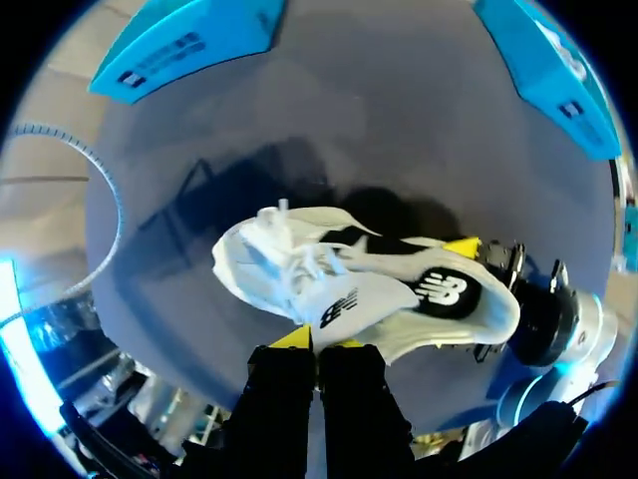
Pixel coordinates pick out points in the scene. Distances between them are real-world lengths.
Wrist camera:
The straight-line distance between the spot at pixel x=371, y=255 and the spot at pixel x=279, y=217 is 7.7 cm.
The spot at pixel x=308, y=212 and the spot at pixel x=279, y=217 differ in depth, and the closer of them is the spot at pixel x=279, y=217.
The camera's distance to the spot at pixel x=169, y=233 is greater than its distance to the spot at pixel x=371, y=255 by 11.7 cm.
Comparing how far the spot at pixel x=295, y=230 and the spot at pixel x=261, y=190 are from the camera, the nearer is the spot at pixel x=295, y=230.
